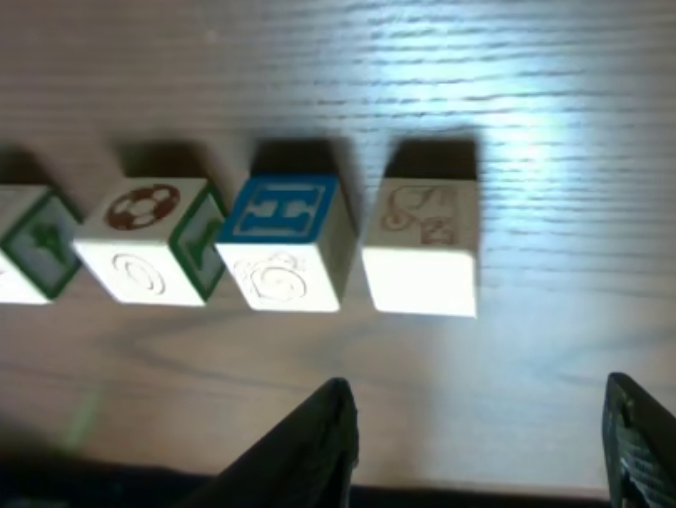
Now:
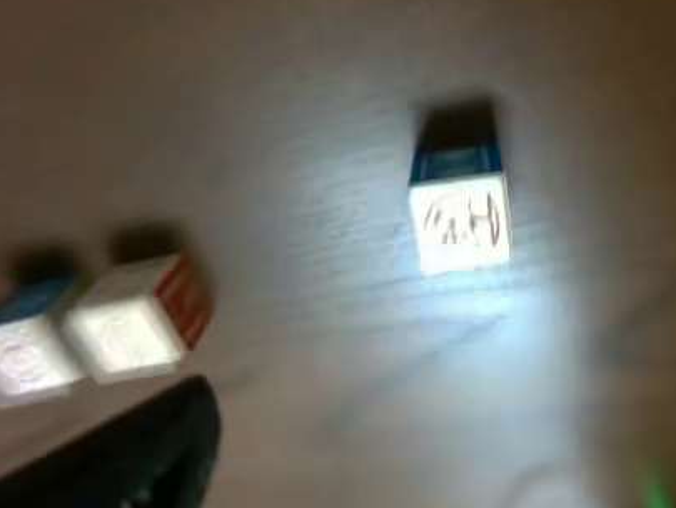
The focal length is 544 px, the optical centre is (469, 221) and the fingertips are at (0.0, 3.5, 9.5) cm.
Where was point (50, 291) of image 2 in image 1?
[307, 201]
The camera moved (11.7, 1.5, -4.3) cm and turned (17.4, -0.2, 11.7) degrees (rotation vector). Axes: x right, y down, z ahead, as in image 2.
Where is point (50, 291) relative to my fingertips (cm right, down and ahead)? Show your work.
Same point in image 1: (307, 201)
Lens distortion: small
With the camera's turn undone = (307, 201) rotated by (-17.4, 0.2, -11.7) degrees = (318, 404)
Parallax in x = 318 − 50 = 268 px
Pixels from centre = 318 − 469 = -151 px
Depth = (focal length × move right − pixels from centre × move ahead) ÷ parallax = (544 × 11.7 − (-151) × (-4.3)) ÷ 268 = (6364.8 − 649.3) ÷ 268 = 5715.5 ÷ 268 = 21.3 cm
Right of the camera ≈ -16.6 cm
Down from the camera ≈ 2.8 cm
Offset = (right, down, depth) − fingertips = (-16.6, 2.8, 21.3) − (0.0, 3.5, 9.5) = (-16.6, -0.7, 11.8) cm
Between the fingers? no
